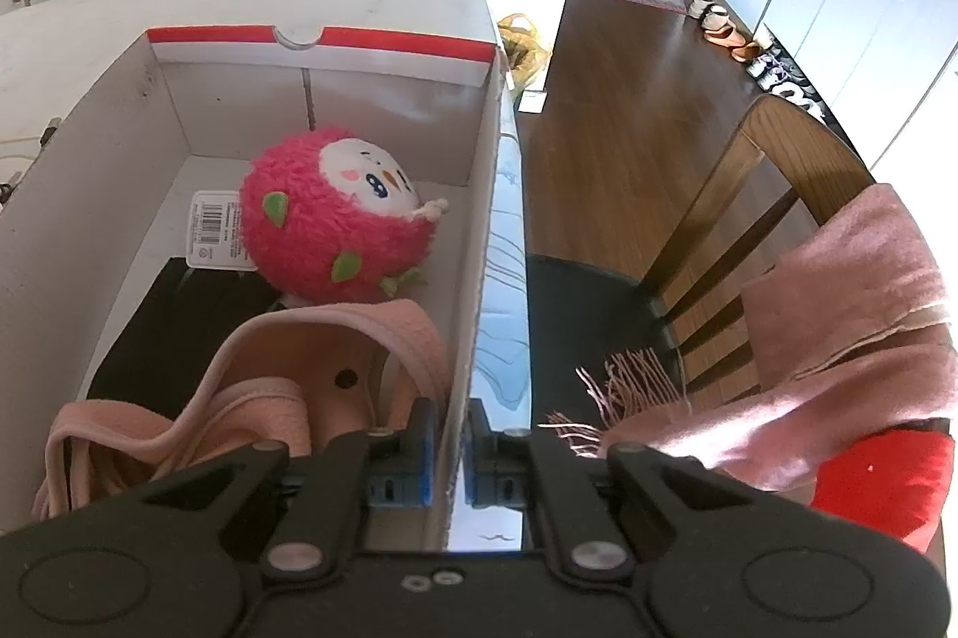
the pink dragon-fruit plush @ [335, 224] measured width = 0.09 m.
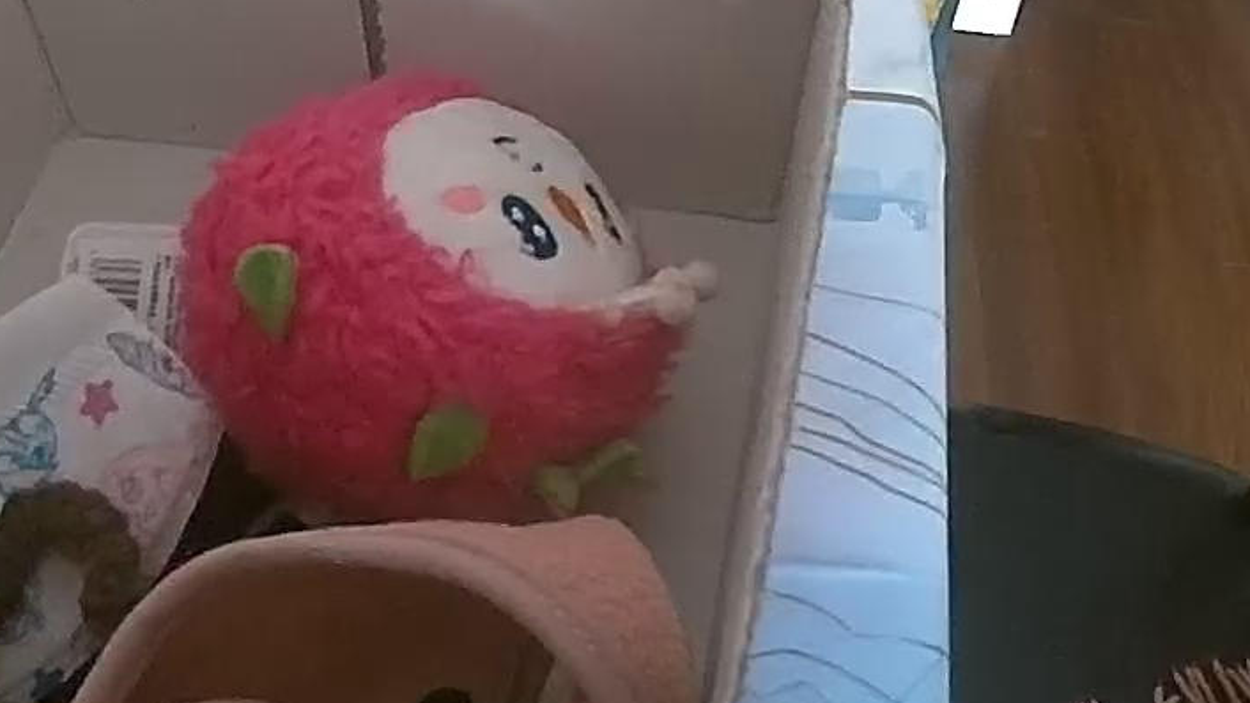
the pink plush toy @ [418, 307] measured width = 0.09 m.
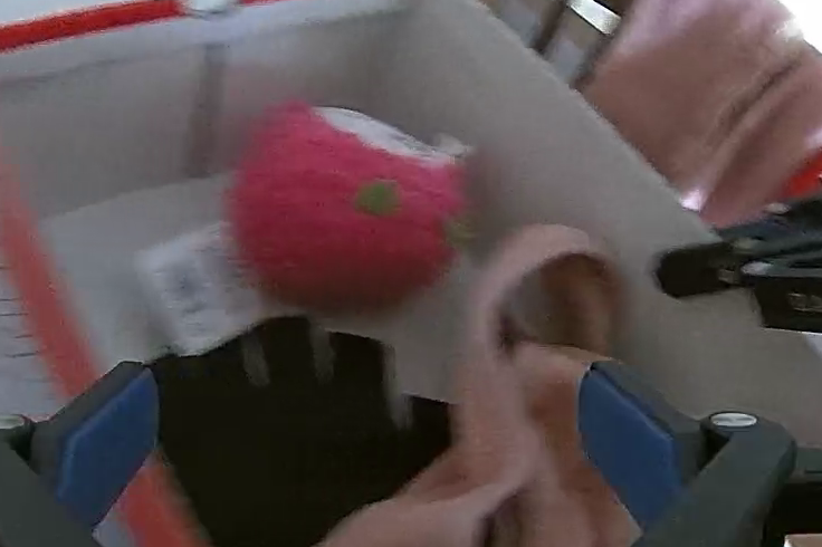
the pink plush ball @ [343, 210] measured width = 0.09 m.
